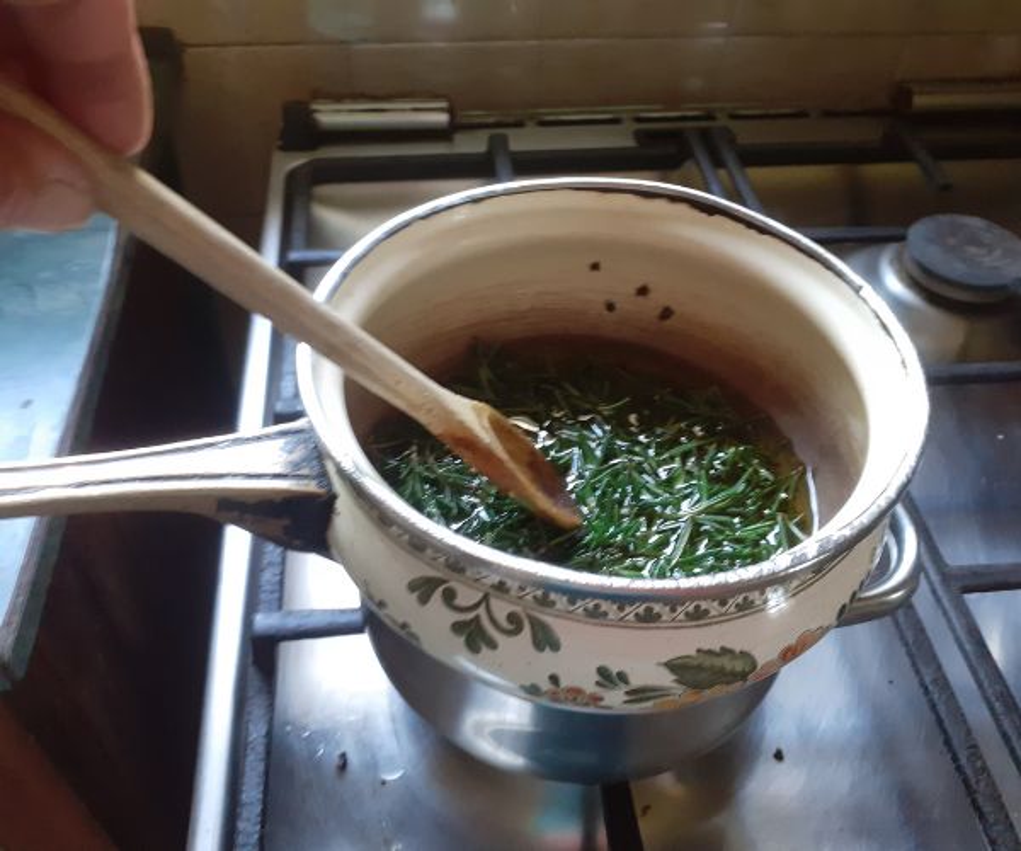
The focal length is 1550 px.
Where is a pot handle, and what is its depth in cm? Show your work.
Position in the image: (889, 574)
Endpoints: (863, 622), (912, 523)
Apparent size = √((912 - 863)² + (622 - 523)²) = 110 px
True size ≈ 3.4 cm
Depth = focal length × true size / apparent size = 1550 × 3.4 / 110 = 47.9 cm
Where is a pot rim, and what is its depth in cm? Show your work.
Position in the image: (598, 581)
Endpoints: (302, 387), (919, 453)
Apparent size = √((919 - 302)² + (453 - 387)²) = 621 px
True size ≈ 16.0 cm
Depth = focal length × true size / apparent size = 1550 × 16.0 / 621 = 39.9 cm
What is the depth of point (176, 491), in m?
0.422
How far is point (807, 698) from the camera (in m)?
0.535
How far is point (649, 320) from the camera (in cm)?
55.4
